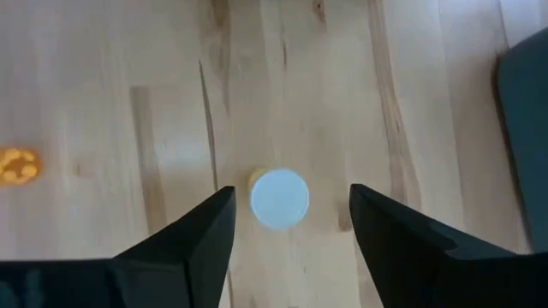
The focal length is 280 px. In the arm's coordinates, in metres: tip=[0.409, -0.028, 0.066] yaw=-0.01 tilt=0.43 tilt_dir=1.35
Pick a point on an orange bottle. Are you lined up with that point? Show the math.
Orange bottle: at (20, 159)
Where the gripper would land: (278, 187)
Gap right in the image ~ -0.146 m
Gap up in the image ~ 0.016 m
Image right, in the arm's axes = (cos(yaw), sin(yaw)) = (cos(-0.01), sin(-0.01)) = (1.000, -0.010)
Image up, in the arm's axes = (-sin(yaw), cos(yaw)) = (0.010, 1.000)
Move = gap right * image right + gap up * image up = -0.146 * (1.000, -0.010) + 0.016 * (0.010, 1.000) = (-0.146, 0.017) m
New position = tip + move = (0.409, -0.028) + (-0.146, 0.017) = (0.263, -0.011) m
Length of the move = sqrt((-0.146)**2 + 0.017**2) = 0.147 m
Lined up (within 0.02 m)? 0.147 >= 0.02, so no
